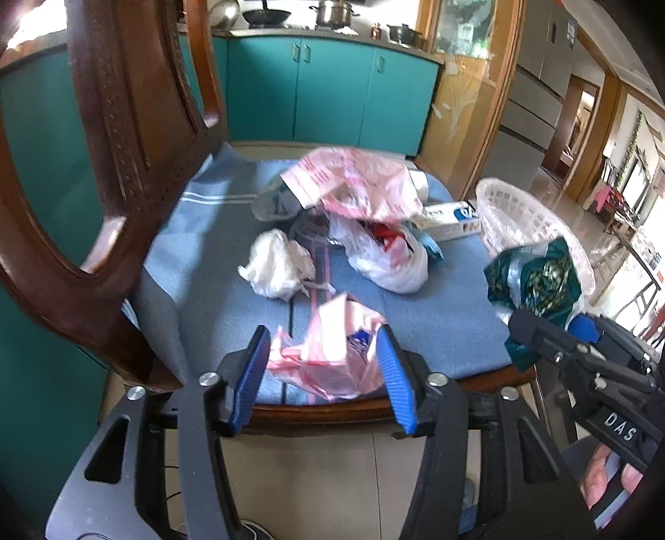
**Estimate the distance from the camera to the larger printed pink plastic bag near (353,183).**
0.211 meters from the camera.

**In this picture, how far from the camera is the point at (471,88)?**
0.898 meters.

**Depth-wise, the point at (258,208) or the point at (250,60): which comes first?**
That's the point at (258,208).

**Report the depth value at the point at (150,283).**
Close to 0.176 meters.

